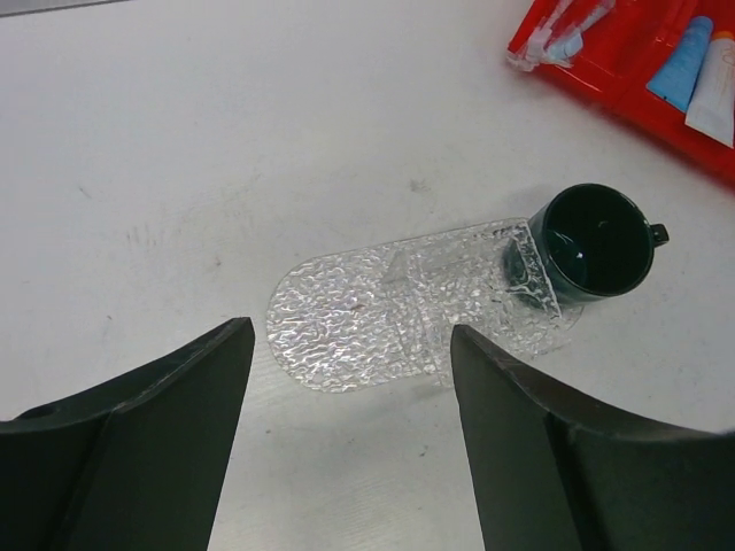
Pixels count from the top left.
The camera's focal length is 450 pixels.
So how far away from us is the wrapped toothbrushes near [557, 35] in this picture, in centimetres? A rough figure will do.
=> 42
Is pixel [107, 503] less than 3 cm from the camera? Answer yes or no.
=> no
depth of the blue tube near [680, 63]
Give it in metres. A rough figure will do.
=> 0.44
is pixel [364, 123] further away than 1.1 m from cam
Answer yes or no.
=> no
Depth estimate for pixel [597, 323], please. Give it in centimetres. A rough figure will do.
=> 41
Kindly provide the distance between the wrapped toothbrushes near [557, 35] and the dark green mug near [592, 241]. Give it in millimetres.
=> 198
